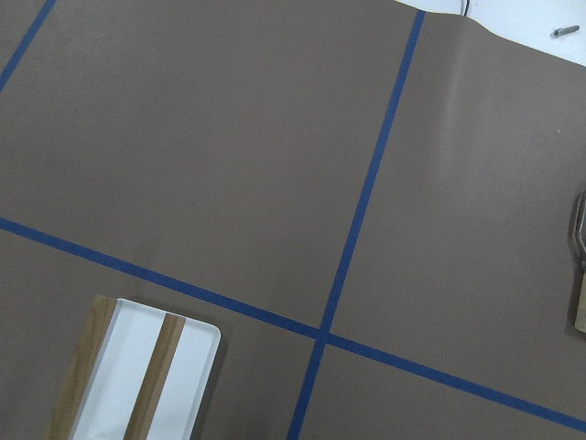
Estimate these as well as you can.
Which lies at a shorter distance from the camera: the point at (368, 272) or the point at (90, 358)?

point at (90, 358)

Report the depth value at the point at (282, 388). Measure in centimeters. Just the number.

39.3

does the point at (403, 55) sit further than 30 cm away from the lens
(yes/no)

yes

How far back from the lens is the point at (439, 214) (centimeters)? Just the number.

44.7

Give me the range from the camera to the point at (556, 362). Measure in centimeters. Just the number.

41.7

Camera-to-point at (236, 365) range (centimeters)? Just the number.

39.5

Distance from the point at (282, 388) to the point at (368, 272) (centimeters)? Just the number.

13.7

